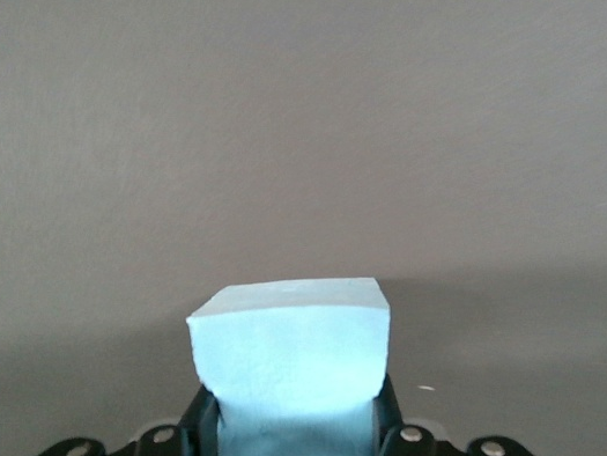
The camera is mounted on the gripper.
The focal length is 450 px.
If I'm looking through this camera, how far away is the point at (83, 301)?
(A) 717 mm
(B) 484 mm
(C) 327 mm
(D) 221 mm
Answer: D
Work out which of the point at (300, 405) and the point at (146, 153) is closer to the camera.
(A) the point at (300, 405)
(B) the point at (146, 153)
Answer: A
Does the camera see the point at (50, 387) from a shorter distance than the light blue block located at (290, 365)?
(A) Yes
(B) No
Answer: B
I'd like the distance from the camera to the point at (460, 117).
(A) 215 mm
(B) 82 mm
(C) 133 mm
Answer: A
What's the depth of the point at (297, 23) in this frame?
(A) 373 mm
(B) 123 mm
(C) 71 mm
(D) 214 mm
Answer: D
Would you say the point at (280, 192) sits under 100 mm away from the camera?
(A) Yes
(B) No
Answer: B
